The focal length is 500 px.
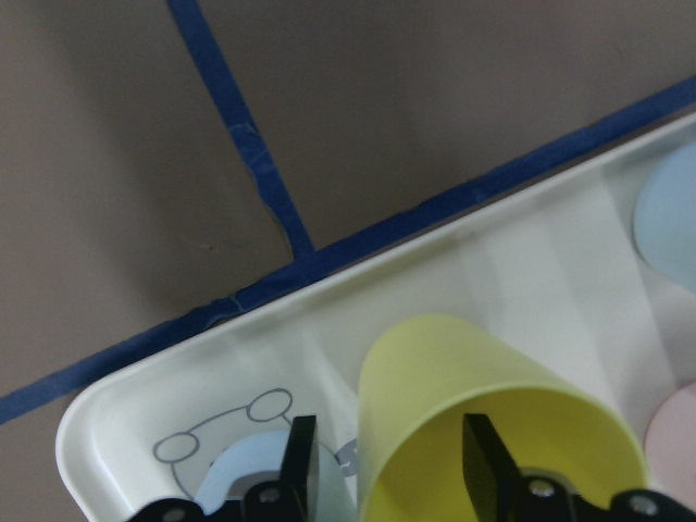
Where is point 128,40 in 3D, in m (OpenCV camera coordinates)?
(-0.076, -0.077, 0.173)

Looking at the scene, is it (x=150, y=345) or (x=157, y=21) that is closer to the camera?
(x=157, y=21)

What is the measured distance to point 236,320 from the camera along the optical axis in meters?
0.192

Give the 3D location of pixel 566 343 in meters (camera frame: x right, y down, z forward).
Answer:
(0.089, 0.033, 0.209)

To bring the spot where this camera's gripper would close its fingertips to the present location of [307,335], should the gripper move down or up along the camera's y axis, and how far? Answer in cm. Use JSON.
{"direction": "up", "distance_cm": 2.9}

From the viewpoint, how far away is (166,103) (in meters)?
0.179

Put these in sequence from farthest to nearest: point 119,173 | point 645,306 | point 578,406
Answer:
point 645,306, point 119,173, point 578,406

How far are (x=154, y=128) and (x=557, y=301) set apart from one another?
0.168 metres

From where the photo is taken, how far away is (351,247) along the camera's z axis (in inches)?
7.75

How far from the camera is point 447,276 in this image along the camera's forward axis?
0.200 meters

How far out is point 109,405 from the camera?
197 millimetres

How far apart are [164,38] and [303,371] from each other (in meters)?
0.133

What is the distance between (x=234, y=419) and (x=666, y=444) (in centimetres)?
18.8

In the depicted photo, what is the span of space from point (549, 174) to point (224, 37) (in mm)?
131

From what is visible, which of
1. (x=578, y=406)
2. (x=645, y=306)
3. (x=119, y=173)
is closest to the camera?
(x=578, y=406)

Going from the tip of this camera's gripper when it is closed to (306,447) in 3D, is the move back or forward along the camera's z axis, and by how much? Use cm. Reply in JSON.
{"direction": "back", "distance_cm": 2.4}

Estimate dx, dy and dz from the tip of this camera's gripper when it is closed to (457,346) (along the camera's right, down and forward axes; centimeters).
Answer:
(2.2, -3.0, 0.5)

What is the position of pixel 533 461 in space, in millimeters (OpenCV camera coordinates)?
(64, 70, 177)

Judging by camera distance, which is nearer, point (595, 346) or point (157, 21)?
point (157, 21)

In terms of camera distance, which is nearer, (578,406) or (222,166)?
(578,406)

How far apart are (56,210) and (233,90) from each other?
0.077 metres

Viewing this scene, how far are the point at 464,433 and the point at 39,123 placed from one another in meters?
0.176

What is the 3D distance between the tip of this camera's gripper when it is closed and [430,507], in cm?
2.6

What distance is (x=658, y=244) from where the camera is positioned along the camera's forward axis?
0.598 ft

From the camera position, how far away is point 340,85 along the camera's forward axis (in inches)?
7.25

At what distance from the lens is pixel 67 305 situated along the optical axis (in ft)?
0.621

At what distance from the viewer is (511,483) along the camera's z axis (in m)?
0.116
